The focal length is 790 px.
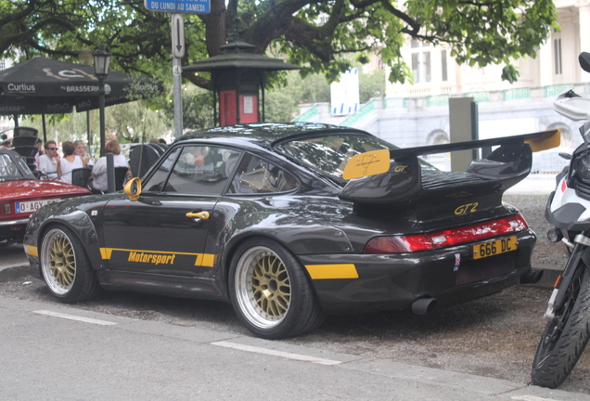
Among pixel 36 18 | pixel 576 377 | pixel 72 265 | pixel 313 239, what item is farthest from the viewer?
pixel 36 18

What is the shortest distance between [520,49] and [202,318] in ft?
36.3

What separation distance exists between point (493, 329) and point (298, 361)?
4.89 ft

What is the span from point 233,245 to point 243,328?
70 cm

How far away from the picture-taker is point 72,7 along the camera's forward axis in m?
17.6

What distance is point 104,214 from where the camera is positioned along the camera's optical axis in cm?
641

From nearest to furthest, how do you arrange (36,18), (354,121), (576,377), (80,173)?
(576,377) < (80,173) < (36,18) < (354,121)

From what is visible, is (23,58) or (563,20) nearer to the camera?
(23,58)

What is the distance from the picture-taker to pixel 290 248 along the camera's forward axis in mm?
5051

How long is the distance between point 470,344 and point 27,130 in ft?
56.0

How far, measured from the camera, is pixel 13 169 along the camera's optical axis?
398 inches

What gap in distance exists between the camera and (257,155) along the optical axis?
5680 millimetres

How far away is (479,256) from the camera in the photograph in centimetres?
507

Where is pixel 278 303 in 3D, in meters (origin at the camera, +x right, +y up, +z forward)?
(-0.11, -0.68, 5.24)

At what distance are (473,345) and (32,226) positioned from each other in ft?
13.5

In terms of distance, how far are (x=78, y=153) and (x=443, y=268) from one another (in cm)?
1168

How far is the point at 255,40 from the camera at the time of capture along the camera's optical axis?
13266 mm

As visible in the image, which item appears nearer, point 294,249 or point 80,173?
point 294,249

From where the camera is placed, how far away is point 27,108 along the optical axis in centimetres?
1959

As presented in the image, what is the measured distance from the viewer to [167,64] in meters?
17.7

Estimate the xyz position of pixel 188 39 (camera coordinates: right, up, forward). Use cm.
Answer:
(-236, 357, 1753)

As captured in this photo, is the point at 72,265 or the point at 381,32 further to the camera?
the point at 381,32

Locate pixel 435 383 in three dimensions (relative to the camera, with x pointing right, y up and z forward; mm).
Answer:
(718, -936, 4035)
